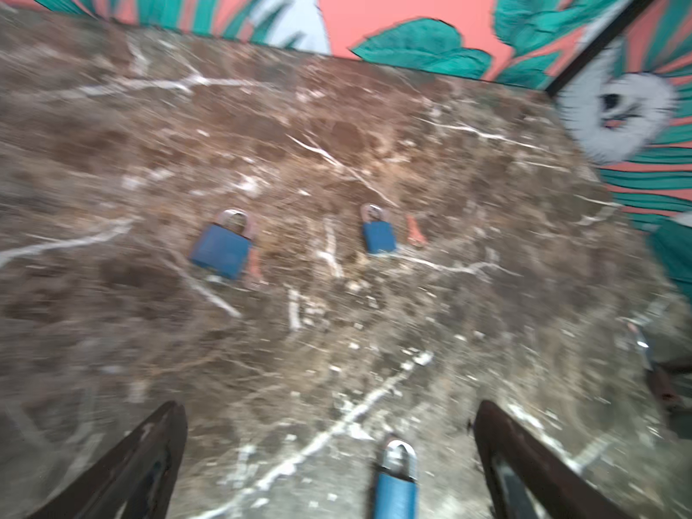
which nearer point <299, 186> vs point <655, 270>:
Point <299, 186>
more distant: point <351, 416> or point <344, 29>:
Point <344, 29>
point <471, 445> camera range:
11.9 in
